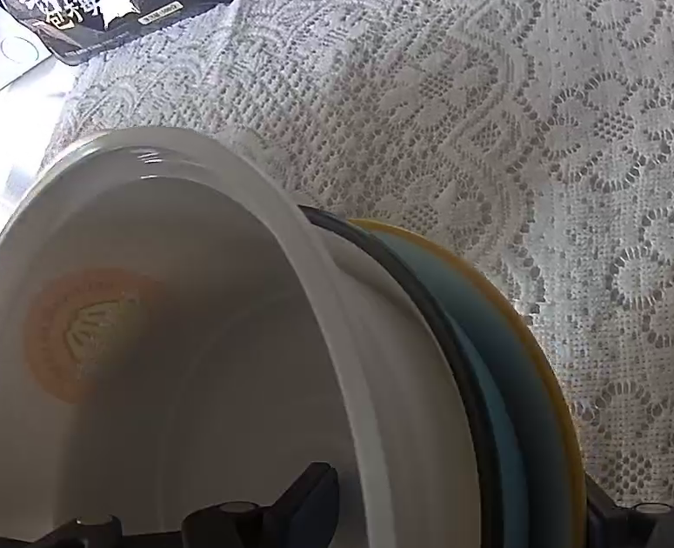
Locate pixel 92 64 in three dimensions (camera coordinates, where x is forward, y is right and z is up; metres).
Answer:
(0.567, -0.237, 0.199)

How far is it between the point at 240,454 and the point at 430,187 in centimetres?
17.3

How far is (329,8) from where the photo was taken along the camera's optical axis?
39.6 centimetres

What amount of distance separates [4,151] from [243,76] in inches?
67.39

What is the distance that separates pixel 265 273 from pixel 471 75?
20.6 centimetres

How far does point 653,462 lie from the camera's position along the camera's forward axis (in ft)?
0.638

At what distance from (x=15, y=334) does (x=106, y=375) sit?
0.027m

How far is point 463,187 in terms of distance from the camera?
281mm

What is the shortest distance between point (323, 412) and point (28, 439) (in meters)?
0.079

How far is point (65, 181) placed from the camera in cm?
12.7

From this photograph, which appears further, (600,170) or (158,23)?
(158,23)

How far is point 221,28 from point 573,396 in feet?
1.222

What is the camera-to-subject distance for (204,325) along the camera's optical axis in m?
0.159

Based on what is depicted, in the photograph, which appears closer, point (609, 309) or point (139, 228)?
point (139, 228)

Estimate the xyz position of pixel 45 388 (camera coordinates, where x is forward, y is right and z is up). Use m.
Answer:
(0.153, -0.076, -0.028)

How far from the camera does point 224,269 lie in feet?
0.484

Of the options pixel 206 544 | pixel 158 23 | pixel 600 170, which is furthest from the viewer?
pixel 158 23

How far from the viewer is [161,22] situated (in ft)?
1.623

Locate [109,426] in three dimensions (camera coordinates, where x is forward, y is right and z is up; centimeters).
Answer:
(16.3, -6.2, -3.9)

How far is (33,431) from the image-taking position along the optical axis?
153 millimetres

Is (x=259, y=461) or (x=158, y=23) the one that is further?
(x=158, y=23)

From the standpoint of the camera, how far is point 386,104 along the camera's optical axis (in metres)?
0.330

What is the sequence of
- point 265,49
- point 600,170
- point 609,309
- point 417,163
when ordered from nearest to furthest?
point 609,309 → point 600,170 → point 417,163 → point 265,49
